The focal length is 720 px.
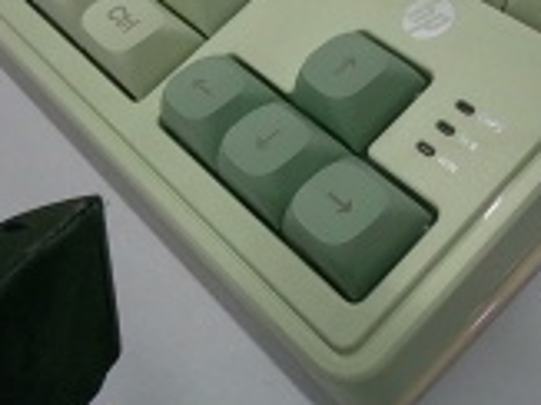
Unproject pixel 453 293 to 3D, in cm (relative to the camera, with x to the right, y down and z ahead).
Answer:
(2.8, 1.4, 10.8)

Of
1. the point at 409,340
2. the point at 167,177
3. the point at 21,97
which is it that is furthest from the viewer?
the point at 21,97

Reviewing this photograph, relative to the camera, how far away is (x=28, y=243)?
0.082 meters

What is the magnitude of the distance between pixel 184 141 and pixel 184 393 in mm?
46

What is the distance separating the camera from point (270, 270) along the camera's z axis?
119mm

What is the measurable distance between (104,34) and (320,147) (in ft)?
0.186

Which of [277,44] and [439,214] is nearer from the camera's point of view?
[439,214]

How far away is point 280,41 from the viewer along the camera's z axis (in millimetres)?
141

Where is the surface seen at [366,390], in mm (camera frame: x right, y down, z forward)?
(15, 29, 111)

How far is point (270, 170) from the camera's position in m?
0.119

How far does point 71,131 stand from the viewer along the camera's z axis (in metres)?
0.176

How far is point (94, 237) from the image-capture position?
0.091m

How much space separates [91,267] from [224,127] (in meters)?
0.046

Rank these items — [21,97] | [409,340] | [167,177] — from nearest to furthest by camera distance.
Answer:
[409,340] → [167,177] → [21,97]

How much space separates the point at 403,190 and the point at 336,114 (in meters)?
0.018

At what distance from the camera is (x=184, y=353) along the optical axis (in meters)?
0.141

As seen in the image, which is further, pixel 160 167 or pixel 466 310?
pixel 160 167

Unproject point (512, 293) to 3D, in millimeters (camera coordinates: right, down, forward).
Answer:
(43, 16, 122)

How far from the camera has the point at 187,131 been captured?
0.133 meters

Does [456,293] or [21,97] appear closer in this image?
[456,293]

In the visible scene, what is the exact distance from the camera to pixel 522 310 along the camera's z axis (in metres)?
0.122

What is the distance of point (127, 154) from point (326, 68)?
4.3 cm
